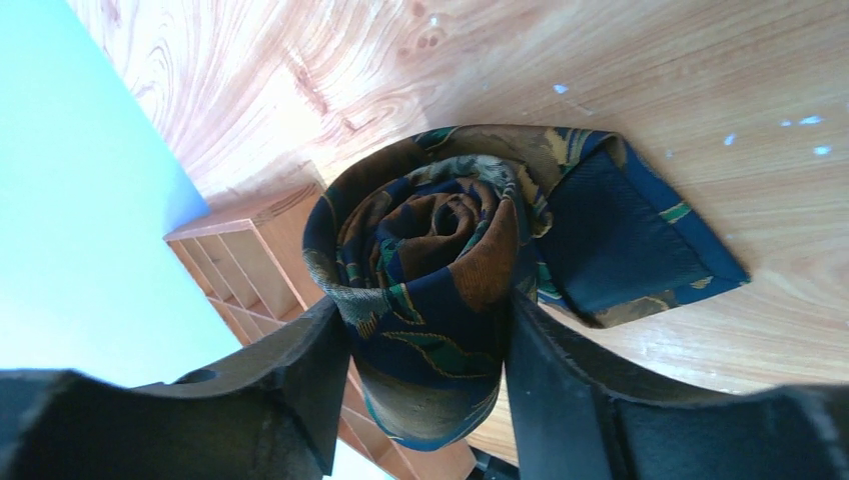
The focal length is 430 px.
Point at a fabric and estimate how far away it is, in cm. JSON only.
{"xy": [482, 210], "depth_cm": 12.7}
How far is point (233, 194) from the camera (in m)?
0.401
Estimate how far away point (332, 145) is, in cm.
23.7
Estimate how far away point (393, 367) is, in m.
0.118
